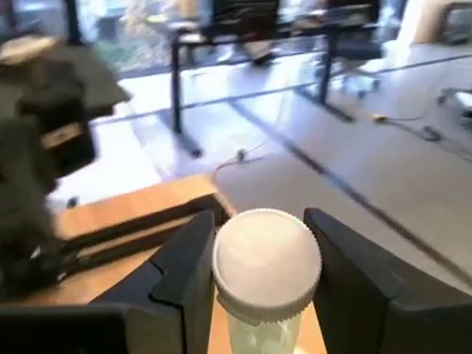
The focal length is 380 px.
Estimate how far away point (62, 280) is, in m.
0.63
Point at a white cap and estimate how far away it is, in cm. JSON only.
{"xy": [267, 252], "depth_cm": 9.0}
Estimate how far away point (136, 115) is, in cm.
309.0
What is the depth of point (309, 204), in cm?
220.6
